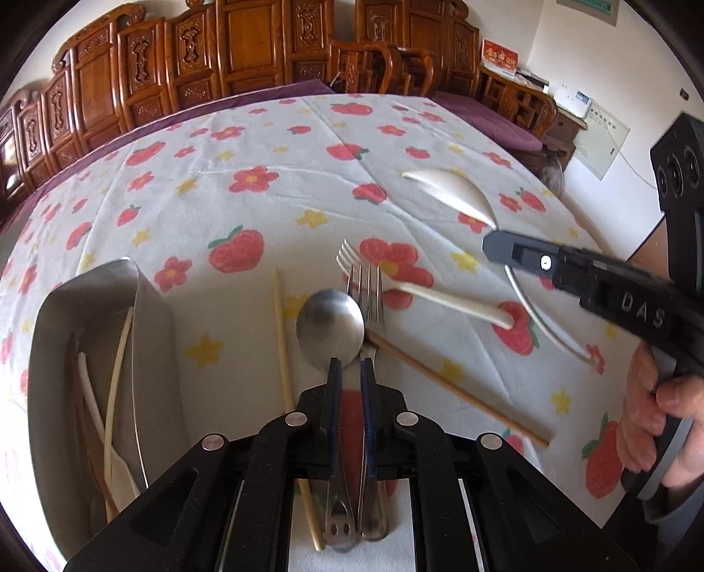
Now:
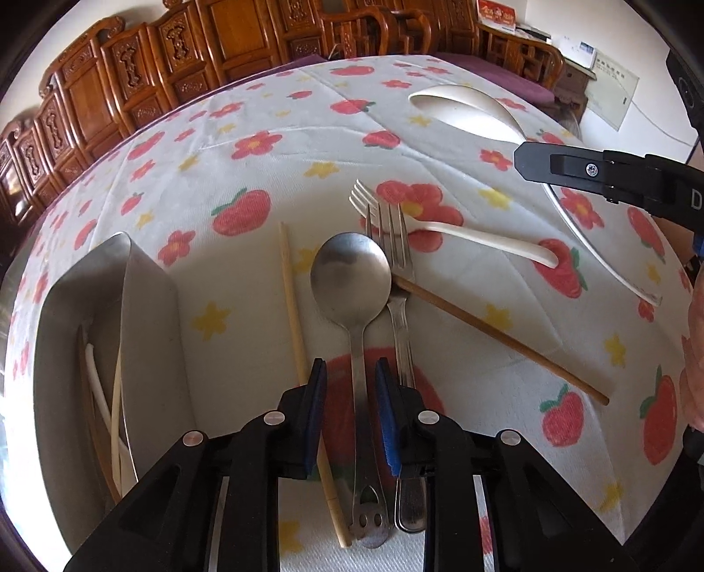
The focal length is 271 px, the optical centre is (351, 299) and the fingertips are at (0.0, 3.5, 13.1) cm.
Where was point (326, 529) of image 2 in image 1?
[301, 536]
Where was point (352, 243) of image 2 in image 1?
[334, 299]
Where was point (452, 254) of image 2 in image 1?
[419, 313]
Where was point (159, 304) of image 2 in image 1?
[159, 331]
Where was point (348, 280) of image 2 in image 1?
[328, 331]
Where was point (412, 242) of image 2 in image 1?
[385, 300]
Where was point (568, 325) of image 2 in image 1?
[516, 379]
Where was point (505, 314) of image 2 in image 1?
[459, 369]
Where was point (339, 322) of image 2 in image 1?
[319, 366]
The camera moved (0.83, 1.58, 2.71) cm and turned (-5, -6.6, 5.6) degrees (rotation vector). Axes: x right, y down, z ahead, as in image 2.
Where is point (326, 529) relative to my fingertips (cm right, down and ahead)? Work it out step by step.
Same point in image 1: (301, 536)
Lens distortion: too large to triangulate
Depth by eye ≈ 9.4 cm
Right of the camera ≈ -1.2 cm
Down from the camera ≈ 11.0 cm
From the fingertips = (right, down, depth) − fingertips = (-1.2, 11.0, 9.4) − (0.0, 3.5, 13.1) = (-1.2, 7.5, -3.7) cm
If I closed now, would that point be between the fingertips? no
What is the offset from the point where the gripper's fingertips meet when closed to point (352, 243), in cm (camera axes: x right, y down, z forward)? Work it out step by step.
Same point in image 1: (334, 299)
Lens distortion: small
With the camera's turn undone = (334, 299) rotated by (5, 6.6, -5.6) degrees = (364, 275)
Parallax in y = 275 − 243 = 32 px
Pixels from centre = 275 − 299 = -24 px
Depth = (focal length × move down − pixels from centre × move ahead) / parallax = (271 × 1.58 − (-24) × 2.71) / 32 = (428.18 − (-65.04)) / 32 = 493.22 / 32 = 15.4 cm
Right of the camera = (x − centre x) × depth / focal length = (352 − 351) × 15.4 / 271 = 0.1 cm
Down from the camera = (y − centre y) × depth / focal length = (243 − 299) × 15.4 / 271 = -3.2 cm
From the fingertips = (right, down, depth) − fingertips = (0.1, -3.2, 15.4) − (0.0, 3.5, 13.1) = (0.1, -6.7, 2.3) cm
If I closed now, would that point be between the fingertips? no
